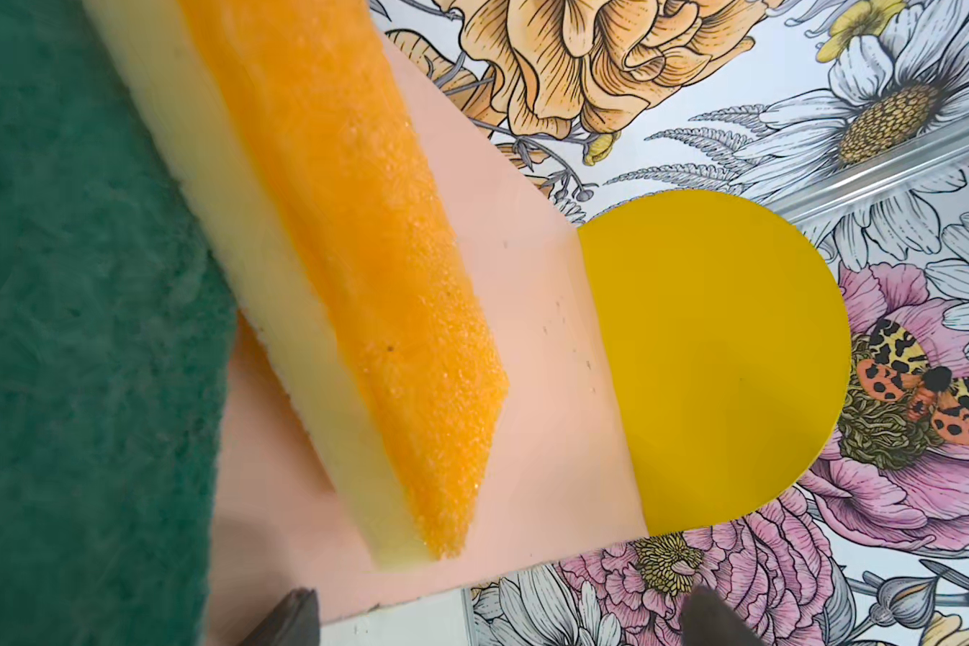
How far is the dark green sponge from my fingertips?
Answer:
~86 millimeters
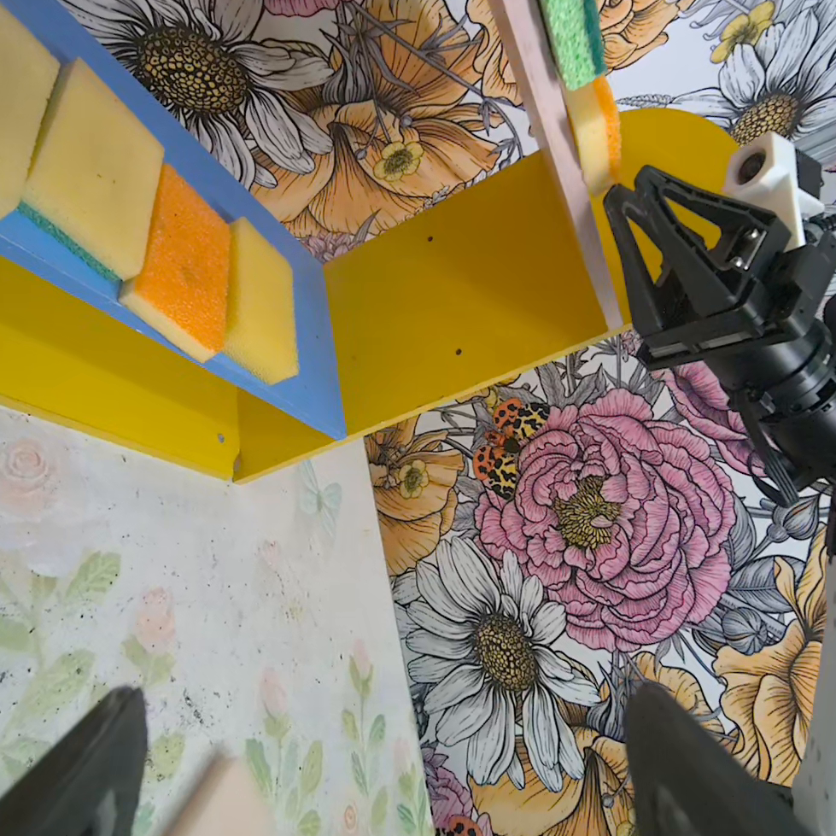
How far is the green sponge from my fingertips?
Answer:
~249 millimeters
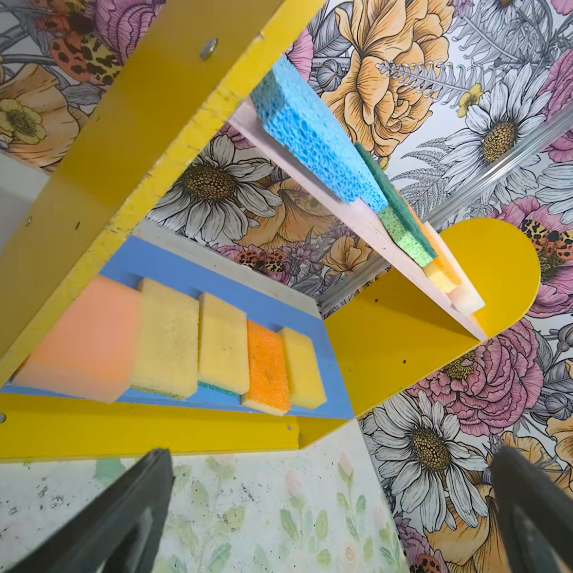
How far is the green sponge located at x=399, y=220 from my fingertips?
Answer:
~217 millimeters
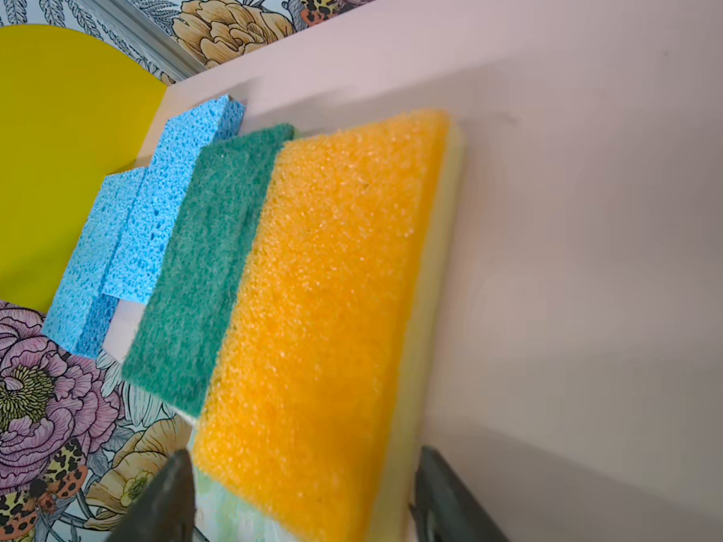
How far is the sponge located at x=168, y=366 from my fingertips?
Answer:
~90 millimeters
